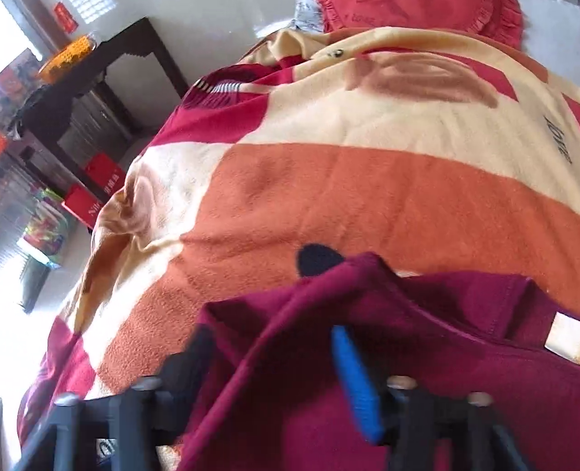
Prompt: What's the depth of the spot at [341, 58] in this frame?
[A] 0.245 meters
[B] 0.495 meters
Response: A

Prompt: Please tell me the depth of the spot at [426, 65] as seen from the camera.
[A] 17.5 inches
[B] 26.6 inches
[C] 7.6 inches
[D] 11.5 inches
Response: C

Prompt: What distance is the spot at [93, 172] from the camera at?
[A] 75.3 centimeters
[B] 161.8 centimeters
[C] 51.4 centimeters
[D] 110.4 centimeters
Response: D

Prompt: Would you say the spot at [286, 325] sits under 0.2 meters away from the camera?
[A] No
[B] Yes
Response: B

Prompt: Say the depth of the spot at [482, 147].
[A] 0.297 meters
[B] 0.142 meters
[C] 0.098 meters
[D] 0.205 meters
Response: B

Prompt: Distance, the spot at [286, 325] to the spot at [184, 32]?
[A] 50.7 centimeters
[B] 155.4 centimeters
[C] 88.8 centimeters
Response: B

